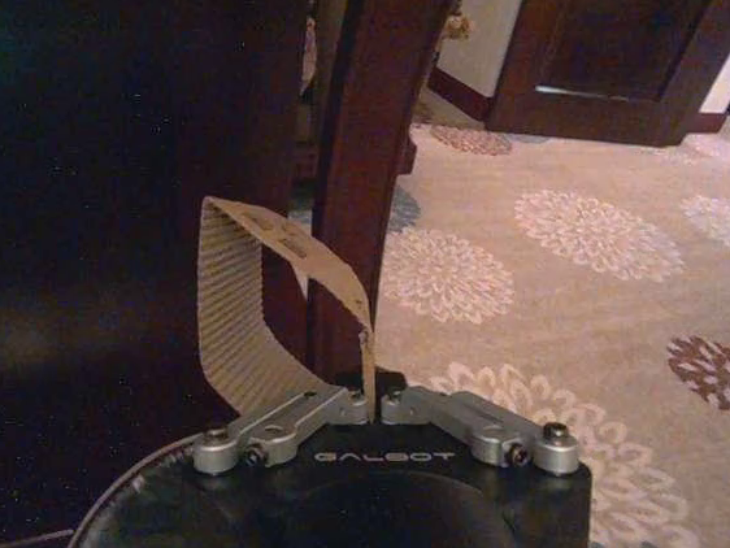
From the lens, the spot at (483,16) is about 1910 millimeters away.
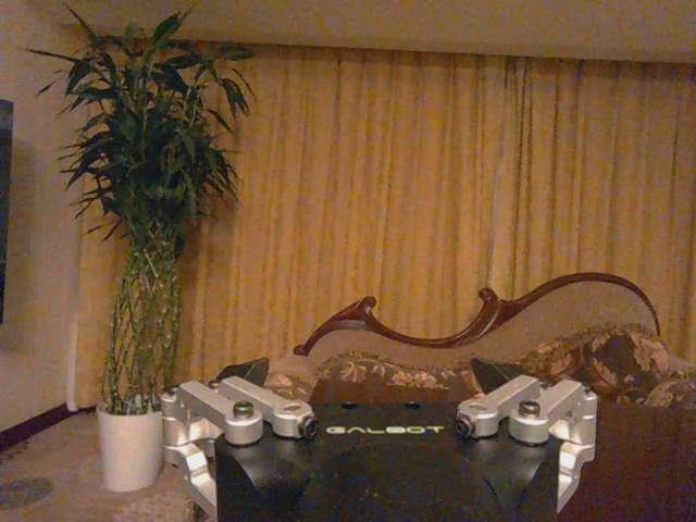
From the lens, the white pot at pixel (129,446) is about 1849 millimeters away.
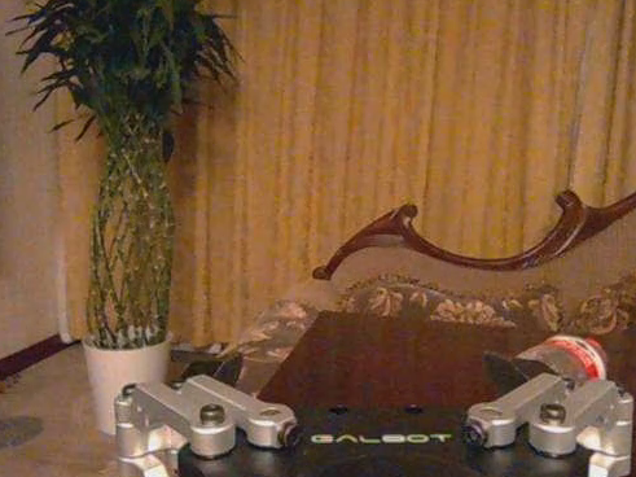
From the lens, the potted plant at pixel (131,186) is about 1880 millimeters away.
